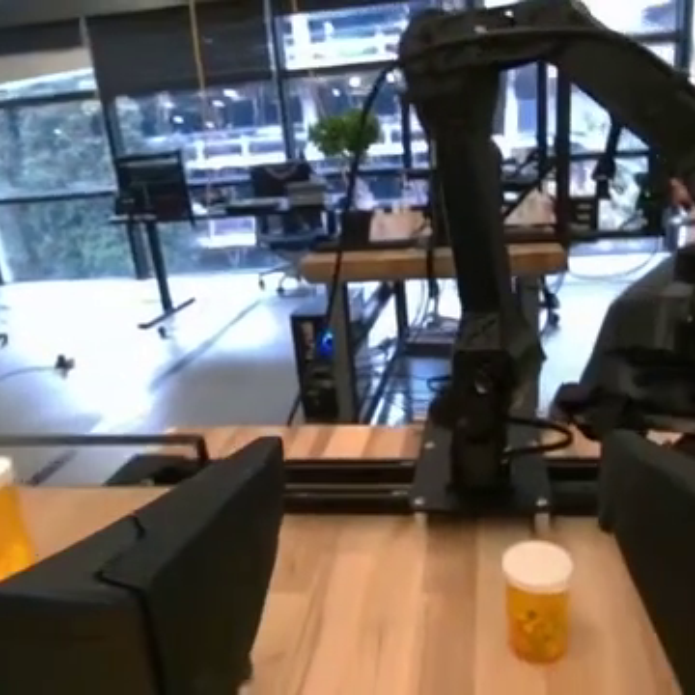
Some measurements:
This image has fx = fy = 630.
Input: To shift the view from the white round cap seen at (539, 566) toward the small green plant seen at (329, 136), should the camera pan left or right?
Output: left
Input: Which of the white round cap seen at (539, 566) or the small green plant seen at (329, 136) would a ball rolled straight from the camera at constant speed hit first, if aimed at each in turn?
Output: the white round cap
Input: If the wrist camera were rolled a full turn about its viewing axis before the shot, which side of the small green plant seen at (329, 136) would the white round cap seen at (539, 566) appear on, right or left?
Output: right
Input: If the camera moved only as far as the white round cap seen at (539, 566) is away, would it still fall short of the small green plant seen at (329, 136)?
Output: yes
